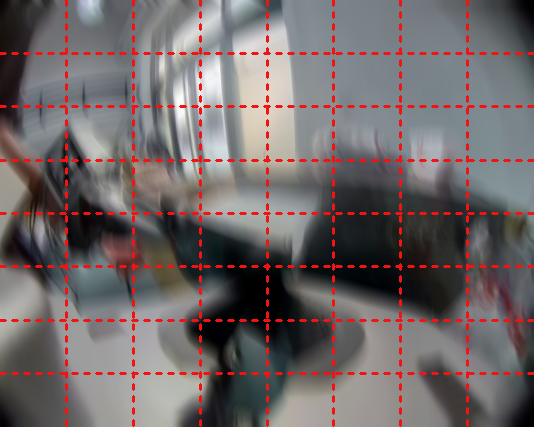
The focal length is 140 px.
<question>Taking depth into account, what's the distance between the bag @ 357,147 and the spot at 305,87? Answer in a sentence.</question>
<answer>In the real scene, the bag @ 357,147 and the spot at 305,87 are separated by 0.847m, point to point.</answer>
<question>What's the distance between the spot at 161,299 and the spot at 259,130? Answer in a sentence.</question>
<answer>The spot at 259,130 lies at a distance from the spot at 161,299 of about 1.760m.</answer>
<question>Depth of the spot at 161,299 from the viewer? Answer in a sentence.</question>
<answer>Relative to the camera, the spot at 161,299 sits at a depth of 0.061m.</answer>
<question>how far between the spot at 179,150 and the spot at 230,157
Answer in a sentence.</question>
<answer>The 3D distance between the spot at 179,150 and the spot at 230,157 comes to 1.436m.</answer>
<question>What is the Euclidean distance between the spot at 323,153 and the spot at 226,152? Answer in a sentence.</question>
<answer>The distance separating the spot at 323,153 and the spot at 226,152 is roughly 1.713m.</answer>
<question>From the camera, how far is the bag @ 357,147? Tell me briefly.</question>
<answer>The z-distance from the camera to the bag @ 357,147 is 0.383m.</answer>
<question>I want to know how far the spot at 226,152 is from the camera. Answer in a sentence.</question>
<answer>From where the picture was taken, the spot at 226,152 is about 1.844m away.</answer>
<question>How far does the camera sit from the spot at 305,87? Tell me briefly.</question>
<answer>The depth of the spot at 305,87 is 0.826m.</answer>
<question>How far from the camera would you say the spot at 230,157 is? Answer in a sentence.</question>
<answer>Looking through the camera, the spot at 230,157 is about 1.786m away.</answer>
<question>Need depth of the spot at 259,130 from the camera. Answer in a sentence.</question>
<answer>The image puts the spot at 259,130 at a depth of 1.504m.</answer>
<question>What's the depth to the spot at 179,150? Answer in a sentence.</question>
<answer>In this image, the depth of the spot at 179,150 is roughly 2.375m.</answer>
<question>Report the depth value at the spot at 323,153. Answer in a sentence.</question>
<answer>In camera coordinates, the spot at 323,153 has a depth of 0.448m.</answer>
